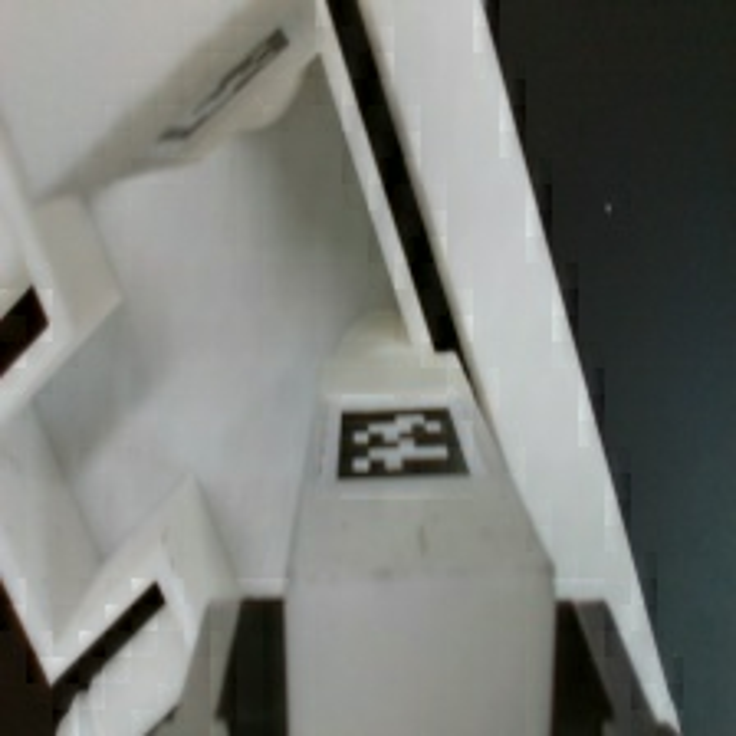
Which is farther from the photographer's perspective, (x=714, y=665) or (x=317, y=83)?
(x=714, y=665)

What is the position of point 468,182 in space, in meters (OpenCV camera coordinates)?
(0.021, -0.022, 0.113)

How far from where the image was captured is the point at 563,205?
0.143 meters

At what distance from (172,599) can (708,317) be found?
0.495ft

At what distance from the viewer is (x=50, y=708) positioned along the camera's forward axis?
0.156 meters

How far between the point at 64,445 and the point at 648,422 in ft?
0.547

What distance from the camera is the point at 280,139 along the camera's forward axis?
13.6cm

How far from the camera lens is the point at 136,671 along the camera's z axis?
0.453 ft

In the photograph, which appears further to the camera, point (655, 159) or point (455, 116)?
point (655, 159)

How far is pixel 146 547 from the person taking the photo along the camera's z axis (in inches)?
5.08

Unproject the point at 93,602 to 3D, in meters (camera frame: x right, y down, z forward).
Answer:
(-0.070, 0.034, 0.130)

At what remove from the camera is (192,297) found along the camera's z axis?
0.141 m

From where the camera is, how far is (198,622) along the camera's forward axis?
12.8 centimetres

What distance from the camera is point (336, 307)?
143mm

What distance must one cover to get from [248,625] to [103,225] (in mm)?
92

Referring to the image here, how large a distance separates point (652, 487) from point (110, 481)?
157 mm

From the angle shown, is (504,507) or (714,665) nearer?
(504,507)

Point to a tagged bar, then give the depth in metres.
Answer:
[402,461], 0.071 metres
